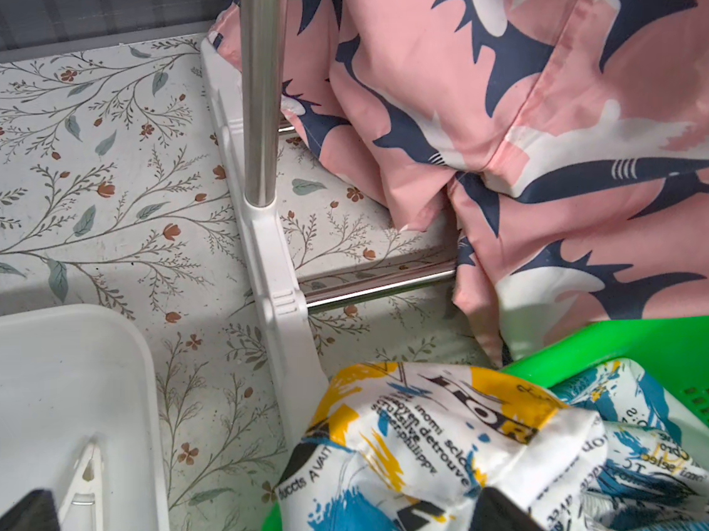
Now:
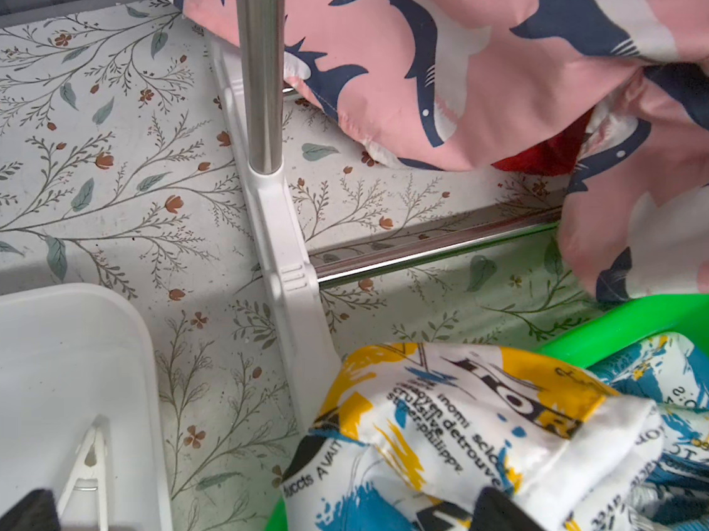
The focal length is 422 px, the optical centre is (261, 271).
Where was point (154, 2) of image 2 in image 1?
[155, 44]
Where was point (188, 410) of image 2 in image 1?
[183, 428]
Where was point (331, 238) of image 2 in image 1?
[319, 267]
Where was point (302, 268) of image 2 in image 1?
[293, 294]
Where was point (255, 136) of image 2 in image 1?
[252, 170]
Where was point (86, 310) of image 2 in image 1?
[89, 330]
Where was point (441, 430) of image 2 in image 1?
[418, 437]
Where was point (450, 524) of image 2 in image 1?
[426, 520]
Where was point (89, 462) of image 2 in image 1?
[87, 477]
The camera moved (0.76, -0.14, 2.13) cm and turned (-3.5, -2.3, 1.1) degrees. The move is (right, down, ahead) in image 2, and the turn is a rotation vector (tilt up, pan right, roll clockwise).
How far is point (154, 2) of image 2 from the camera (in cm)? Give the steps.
Match in image 1: (155, 44)
Lens distortion: small, but non-square pixels can throw off triangulation
Estimated depth ≈ 42.8 cm
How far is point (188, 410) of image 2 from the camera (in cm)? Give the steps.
Match in image 1: (183, 428)
Lens distortion: small, but non-square pixels can throw off triangulation
Estimated depth ≈ 28.6 cm
